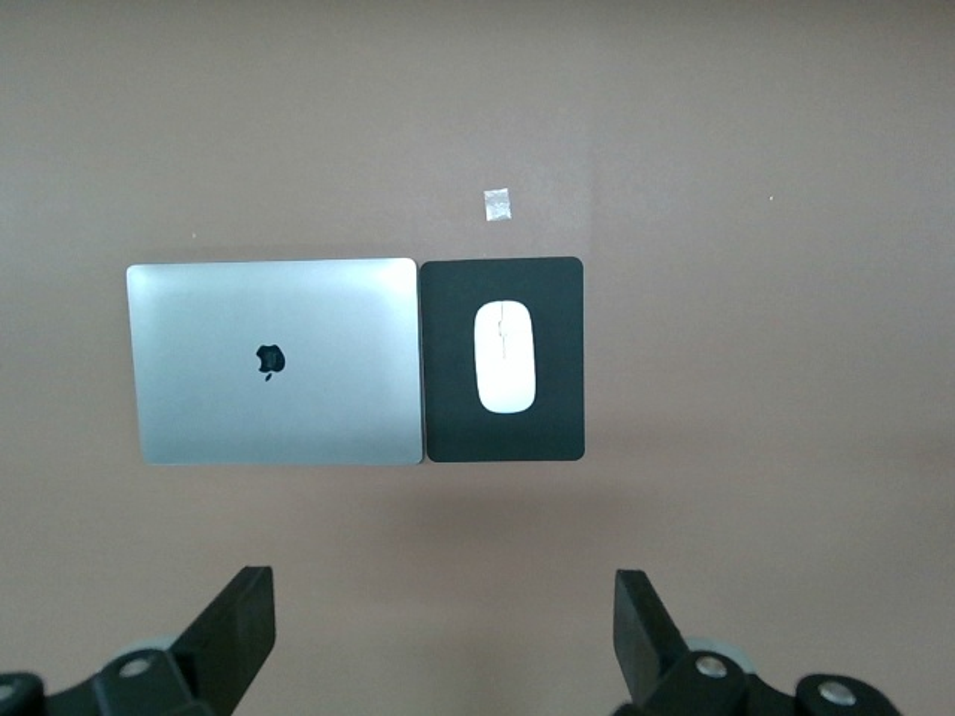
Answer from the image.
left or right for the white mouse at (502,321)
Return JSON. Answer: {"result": "right"}
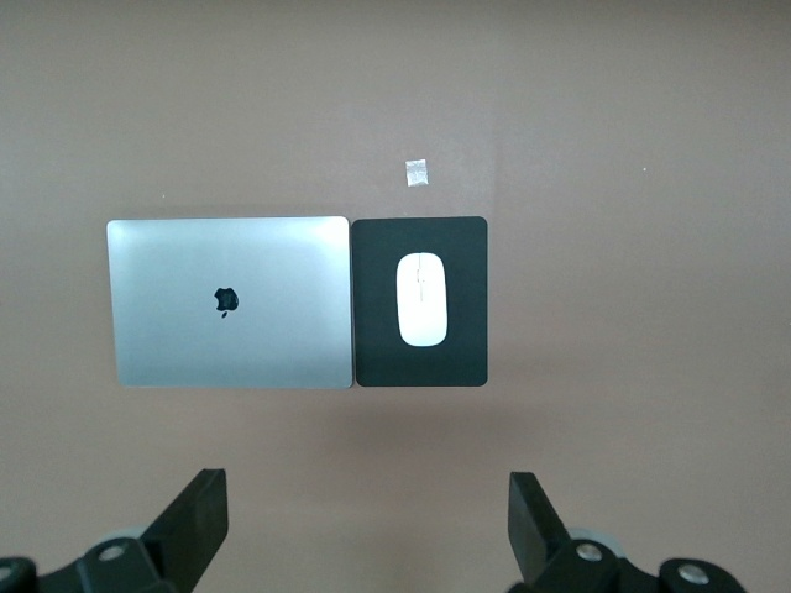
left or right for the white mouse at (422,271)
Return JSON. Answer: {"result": "right"}
